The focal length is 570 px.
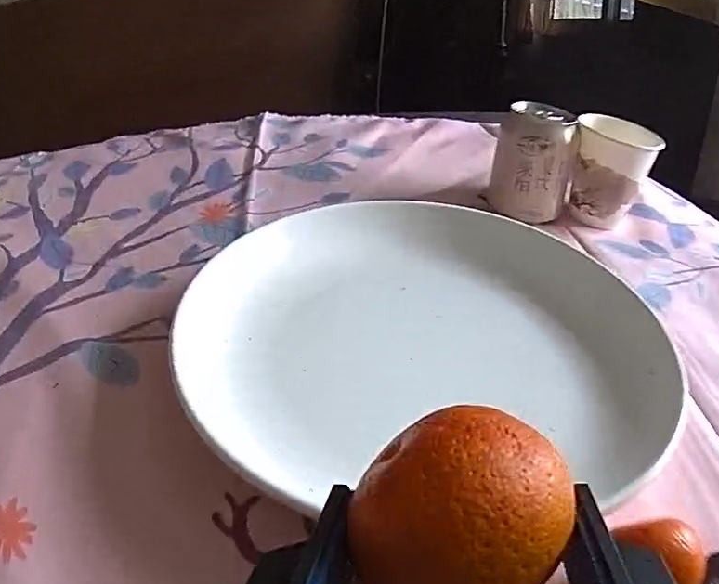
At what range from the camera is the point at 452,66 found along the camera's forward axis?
1.131 m

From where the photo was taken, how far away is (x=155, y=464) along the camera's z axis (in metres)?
0.235

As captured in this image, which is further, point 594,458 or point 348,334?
point 348,334

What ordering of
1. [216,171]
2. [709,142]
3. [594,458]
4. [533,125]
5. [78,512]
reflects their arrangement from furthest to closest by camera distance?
[709,142] → [216,171] → [533,125] → [594,458] → [78,512]

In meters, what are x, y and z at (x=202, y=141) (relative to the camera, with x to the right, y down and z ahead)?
(-0.155, -0.146, 0.528)

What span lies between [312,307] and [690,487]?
0.225 metres

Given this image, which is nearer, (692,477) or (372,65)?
(692,477)

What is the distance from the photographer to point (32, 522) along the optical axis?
0.665ft

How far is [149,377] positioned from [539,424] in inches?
7.82

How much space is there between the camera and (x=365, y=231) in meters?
0.371

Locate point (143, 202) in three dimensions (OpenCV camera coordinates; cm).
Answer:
(-17.7, -7.5, 44.0)

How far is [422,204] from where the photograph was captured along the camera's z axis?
38.3 centimetres

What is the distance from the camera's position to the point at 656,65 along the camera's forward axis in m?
1.247

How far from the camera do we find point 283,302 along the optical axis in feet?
1.058

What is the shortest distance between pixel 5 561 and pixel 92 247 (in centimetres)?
25.2

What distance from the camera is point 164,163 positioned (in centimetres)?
49.0

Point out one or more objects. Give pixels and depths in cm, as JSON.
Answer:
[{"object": "pink tablecloth", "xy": [2, 399], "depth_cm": 25.8}, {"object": "paper cup", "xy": [612, 170], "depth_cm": 41.8}, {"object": "orange", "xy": [464, 516], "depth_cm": 8.6}, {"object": "drink can", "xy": [533, 162], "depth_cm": 42.2}, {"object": "white plate", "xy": [318, 343], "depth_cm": 30.1}]

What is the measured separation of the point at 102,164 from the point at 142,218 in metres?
0.117
